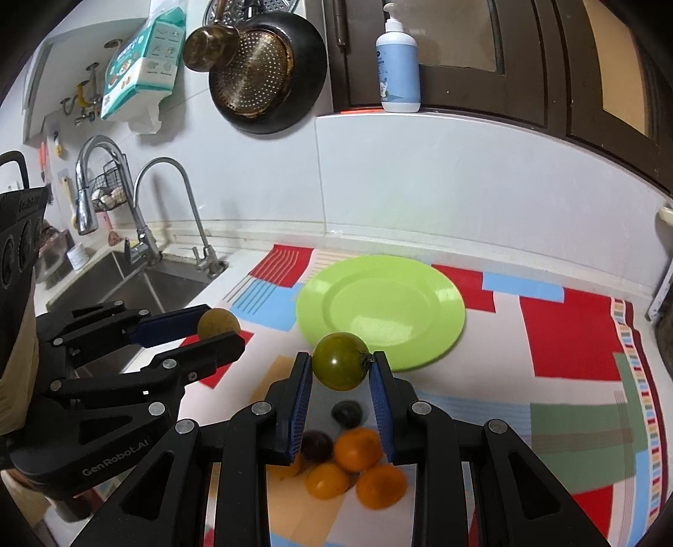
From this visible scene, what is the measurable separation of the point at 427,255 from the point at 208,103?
0.496 m

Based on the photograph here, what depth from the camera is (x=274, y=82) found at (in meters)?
0.270

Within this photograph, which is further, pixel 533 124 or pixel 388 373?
pixel 533 124

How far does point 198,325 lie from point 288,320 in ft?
0.674

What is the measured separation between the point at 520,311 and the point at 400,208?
24.0 cm

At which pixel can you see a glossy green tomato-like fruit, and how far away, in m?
(341, 360), 0.110 m

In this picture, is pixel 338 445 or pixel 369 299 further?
pixel 369 299

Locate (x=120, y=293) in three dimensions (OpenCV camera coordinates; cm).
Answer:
(-54.9, 1.1, 47.5)

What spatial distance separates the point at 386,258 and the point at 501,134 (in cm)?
26.3

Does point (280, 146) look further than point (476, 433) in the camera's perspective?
Yes

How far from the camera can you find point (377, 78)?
310 mm

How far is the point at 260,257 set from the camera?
1.600 ft

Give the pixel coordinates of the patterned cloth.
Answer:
(568, 337)

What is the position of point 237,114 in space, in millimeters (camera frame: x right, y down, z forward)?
(-165, -281, 322)

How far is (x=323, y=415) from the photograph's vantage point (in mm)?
229

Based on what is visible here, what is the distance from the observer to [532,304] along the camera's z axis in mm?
315

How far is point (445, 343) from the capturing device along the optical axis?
0.865 ft

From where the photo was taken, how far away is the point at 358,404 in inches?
8.54

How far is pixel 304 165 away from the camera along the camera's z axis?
386 mm
